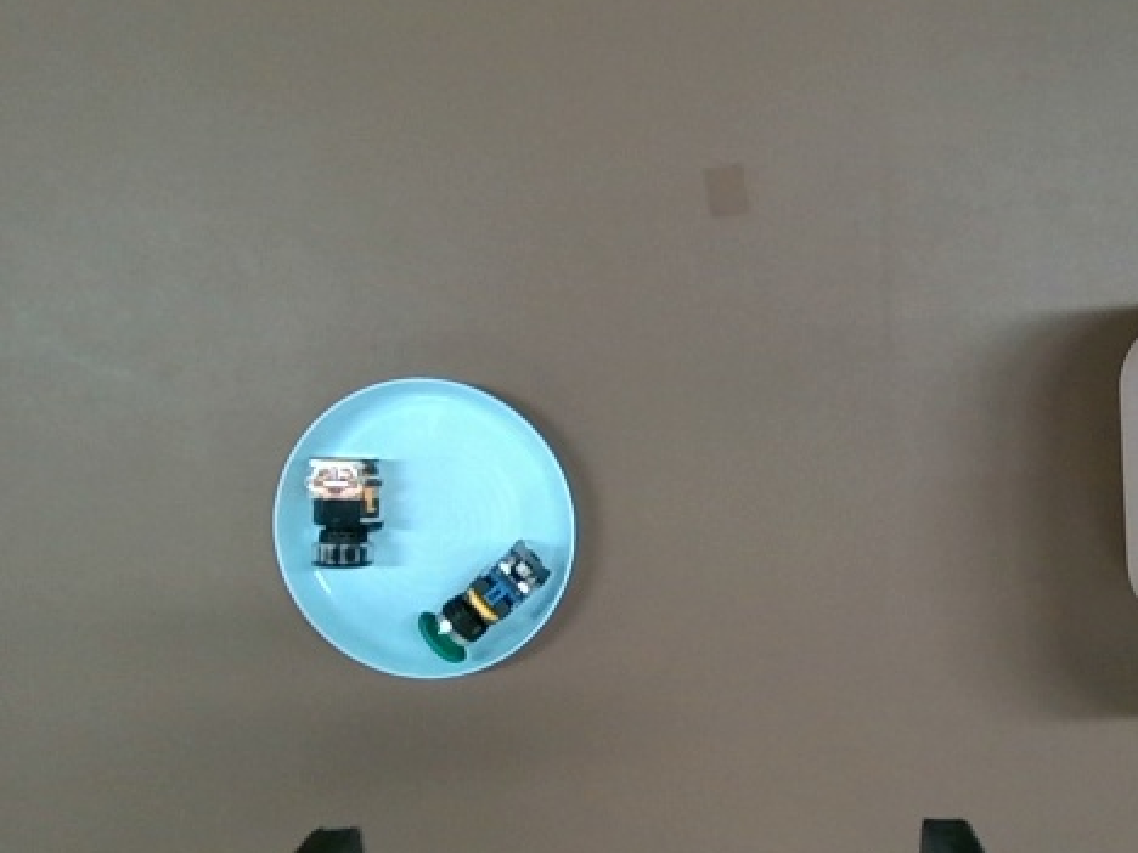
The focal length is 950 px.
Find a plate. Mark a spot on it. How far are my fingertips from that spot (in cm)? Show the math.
Where the fingertips would meet: at (648, 845), depth ≈ 16.4 cm
Plate: at (448, 467), depth ≈ 58.4 cm
Ahead = object depth - fingertip depth = 58.4 - 16.4 = 42.0 cm
Right of the fingertips ≈ -15.0 cm
Down from the fingertips ≈ -7.6 cm
Total distance = sqrt(ahead^2 + right^2 + down^2) = sqrt(42.0^2 + (-15.0)^2 + (-7.6)^2) = 45.2 cm
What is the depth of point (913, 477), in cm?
58.1
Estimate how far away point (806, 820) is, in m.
0.603
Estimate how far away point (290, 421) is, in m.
0.586
